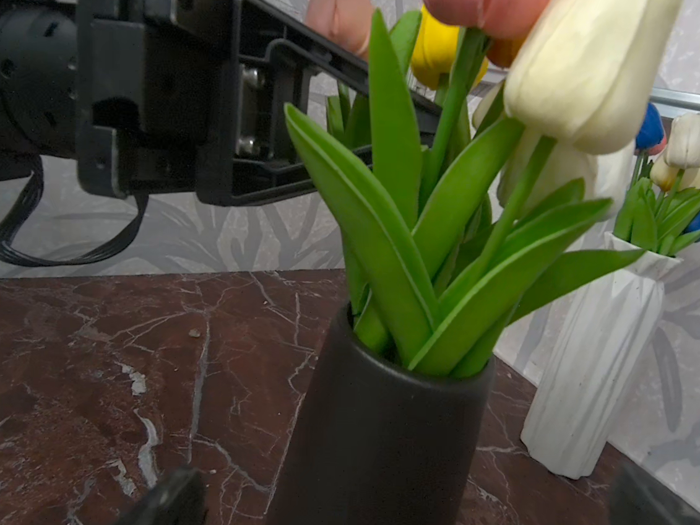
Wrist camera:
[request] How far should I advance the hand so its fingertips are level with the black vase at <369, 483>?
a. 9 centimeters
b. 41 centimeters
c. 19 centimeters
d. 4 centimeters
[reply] d. 4 centimeters
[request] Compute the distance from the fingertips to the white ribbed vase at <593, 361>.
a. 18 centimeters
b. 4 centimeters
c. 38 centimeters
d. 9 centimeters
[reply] c. 38 centimeters
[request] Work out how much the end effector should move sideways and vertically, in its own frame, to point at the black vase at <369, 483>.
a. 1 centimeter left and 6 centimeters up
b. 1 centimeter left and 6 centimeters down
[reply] b. 1 centimeter left and 6 centimeters down
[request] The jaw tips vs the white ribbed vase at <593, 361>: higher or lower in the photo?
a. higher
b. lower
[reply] b. lower
